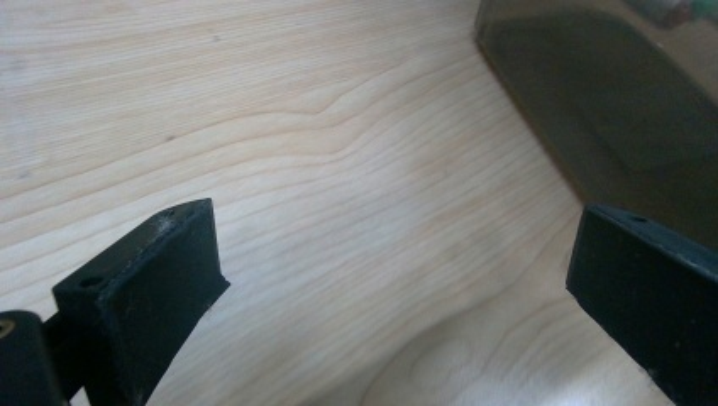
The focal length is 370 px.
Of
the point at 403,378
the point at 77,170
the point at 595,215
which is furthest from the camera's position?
the point at 77,170

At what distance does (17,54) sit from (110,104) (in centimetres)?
5.8

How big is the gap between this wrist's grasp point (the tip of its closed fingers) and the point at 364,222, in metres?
0.037

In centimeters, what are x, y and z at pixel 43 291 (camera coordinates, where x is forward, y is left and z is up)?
(12.4, 10.8, -3.0)

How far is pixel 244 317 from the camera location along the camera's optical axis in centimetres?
12.7

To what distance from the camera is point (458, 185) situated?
0.164 metres

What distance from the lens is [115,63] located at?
180 millimetres

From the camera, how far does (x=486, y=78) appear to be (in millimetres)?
203

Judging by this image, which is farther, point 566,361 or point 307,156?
point 307,156

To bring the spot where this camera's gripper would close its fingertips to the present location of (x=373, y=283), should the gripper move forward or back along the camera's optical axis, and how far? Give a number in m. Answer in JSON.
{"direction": "forward", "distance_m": 0.024}

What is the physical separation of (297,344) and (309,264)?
0.029 metres

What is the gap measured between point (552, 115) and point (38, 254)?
224 millimetres

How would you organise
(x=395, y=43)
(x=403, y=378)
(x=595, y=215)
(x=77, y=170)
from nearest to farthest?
(x=595, y=215) < (x=403, y=378) < (x=77, y=170) < (x=395, y=43)

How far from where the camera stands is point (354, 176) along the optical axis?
161 millimetres

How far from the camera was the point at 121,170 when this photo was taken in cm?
15.1

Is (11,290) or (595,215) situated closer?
(595,215)

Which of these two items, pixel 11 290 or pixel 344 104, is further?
pixel 344 104

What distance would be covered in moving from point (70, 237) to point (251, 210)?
0.215ft

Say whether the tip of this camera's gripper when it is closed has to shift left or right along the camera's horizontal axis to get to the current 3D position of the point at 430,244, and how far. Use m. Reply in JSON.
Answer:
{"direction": "right", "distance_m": 0.019}

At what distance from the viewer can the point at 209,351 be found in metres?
0.120

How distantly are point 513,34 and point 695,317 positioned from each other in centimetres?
17.2

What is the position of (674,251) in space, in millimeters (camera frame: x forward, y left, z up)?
(67, -58, -9)

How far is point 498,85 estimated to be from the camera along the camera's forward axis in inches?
7.92

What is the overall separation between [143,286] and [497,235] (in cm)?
13.0

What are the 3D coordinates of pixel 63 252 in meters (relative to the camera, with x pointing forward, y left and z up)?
(0.132, 0.107, -0.018)

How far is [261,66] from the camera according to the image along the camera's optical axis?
189 mm

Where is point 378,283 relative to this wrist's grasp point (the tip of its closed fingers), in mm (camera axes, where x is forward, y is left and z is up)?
(24, 2, -22)
